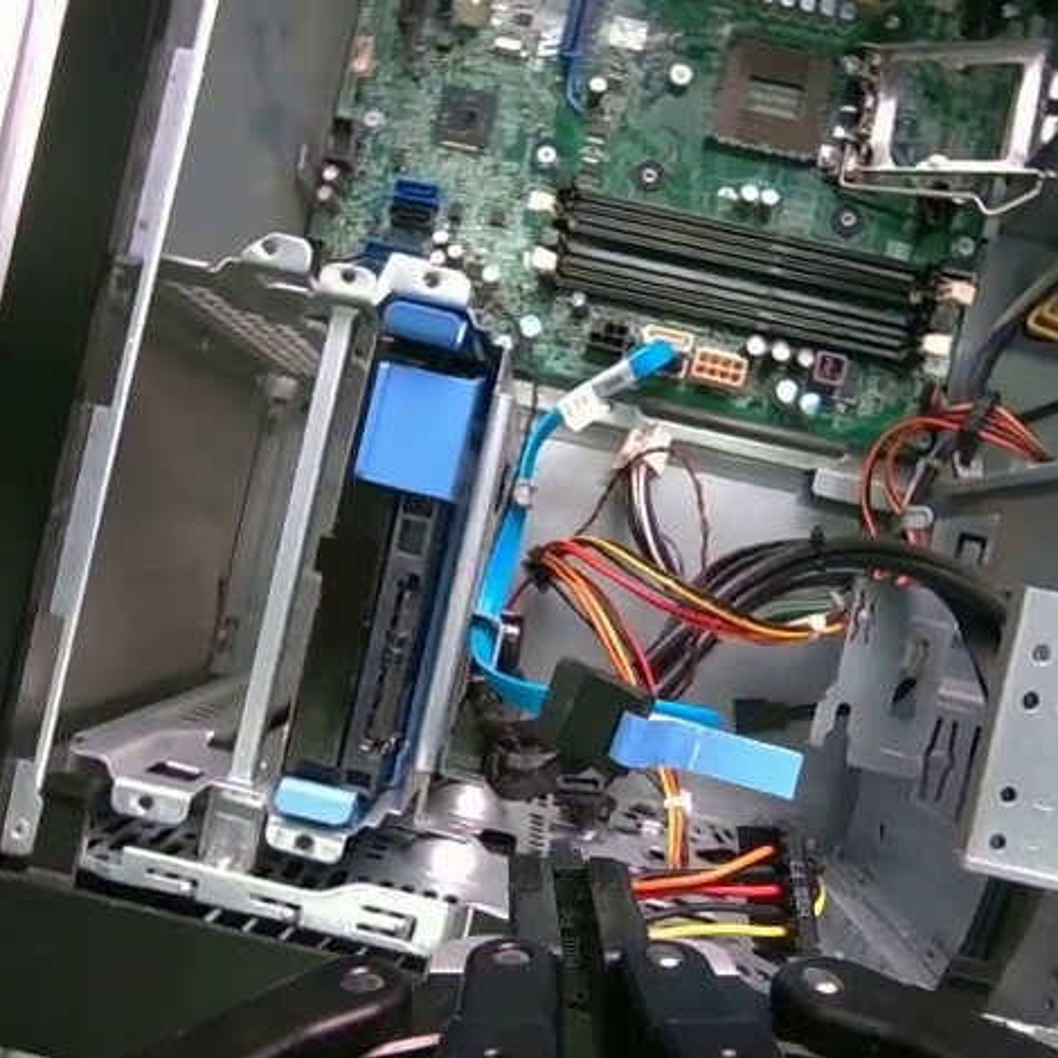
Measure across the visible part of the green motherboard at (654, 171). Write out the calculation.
Physical span: about 24.3 cm
Endpoints: (340, 109), (980, 237)
Span in the image = sqrt((980 - 340)^2 + (237 - 109)^2) = 653 px
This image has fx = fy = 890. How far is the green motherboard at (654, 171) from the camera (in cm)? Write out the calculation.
Depth = focal length * physical span / span in the image = 890 * 24.3 / 653 = 33.1 cm
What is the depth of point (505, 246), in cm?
33.2
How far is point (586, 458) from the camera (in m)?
0.341
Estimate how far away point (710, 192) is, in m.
0.330
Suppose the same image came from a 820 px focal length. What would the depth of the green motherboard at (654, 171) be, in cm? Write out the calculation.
Depth = focal length * physical span / span in the image = 820 * 24.3 / 653 = 30.5 cm
